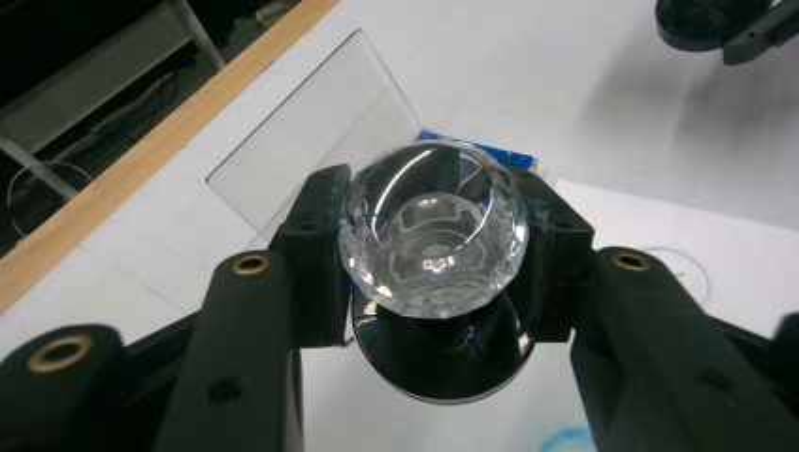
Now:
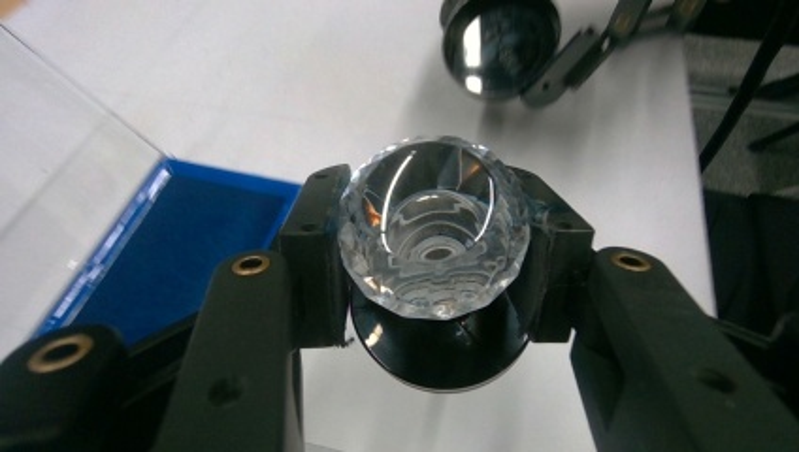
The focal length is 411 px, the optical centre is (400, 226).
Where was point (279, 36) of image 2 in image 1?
[497, 54]
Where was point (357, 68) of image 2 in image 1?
[563, 79]
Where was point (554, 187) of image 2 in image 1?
[748, 178]
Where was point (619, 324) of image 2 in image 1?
on the gripper
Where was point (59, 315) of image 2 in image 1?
hidden
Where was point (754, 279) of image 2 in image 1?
out of view
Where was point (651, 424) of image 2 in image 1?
on the gripper
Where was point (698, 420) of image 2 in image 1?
on the gripper
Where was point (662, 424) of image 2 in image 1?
on the gripper
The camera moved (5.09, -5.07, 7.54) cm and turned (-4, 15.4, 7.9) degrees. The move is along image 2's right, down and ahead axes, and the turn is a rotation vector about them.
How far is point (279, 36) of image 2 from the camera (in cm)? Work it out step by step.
In image 1: (497, 54)
Lens distortion: small
Without the rotation = (497, 54) rotated by (4, -15.4, -7.9) degrees = (360, 19)
Parallax in x = 360 - 279 = 81 px
Pixels from centre = 360 - 400 = -40 px
Depth = (focal length * move right - pixels from centre * move ahead) / parallax = (411 * 5.09 - (-40) * 7.54) / 81 = (2091.99 - (-301.6)) / 81 = 2393.59 / 81 = 29.6 cm
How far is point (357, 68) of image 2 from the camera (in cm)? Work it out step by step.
In image 1: (563, 79)
Lens distortion: small
Without the rotation = (563, 79) rotated by (4, -15.4, -7.9) degrees = (426, 43)
Parallax in x = 426 - 357 = 69 px
Pixels from centre = 426 - 400 = 26 px
Depth = (focal length * move right - pixels from centre * move ahead) / parallax = (411 * 5.09 - 26 * 7.54) / 69 = (2091.99 - 196.04) / 69 = 1895.95 / 69 = 27.5 cm
